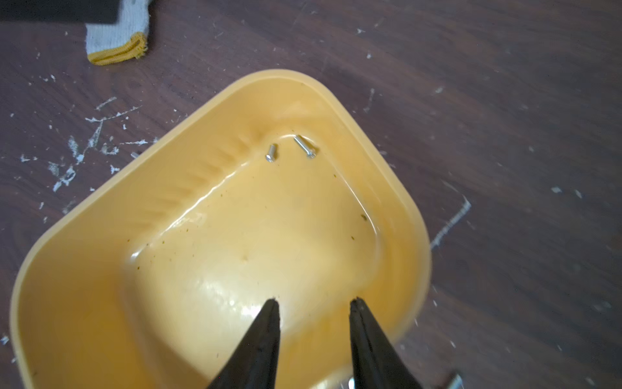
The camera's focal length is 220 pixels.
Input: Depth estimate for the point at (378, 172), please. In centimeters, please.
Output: 12.3
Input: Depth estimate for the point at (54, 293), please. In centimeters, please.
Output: 15.6
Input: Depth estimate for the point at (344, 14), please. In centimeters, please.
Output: 20.4
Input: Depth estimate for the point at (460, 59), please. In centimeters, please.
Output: 18.6
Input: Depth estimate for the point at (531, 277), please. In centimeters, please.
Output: 15.9
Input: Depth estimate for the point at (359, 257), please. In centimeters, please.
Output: 17.4
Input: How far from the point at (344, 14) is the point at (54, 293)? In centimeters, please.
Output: 31.3
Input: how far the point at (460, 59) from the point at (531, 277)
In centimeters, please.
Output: 16.9
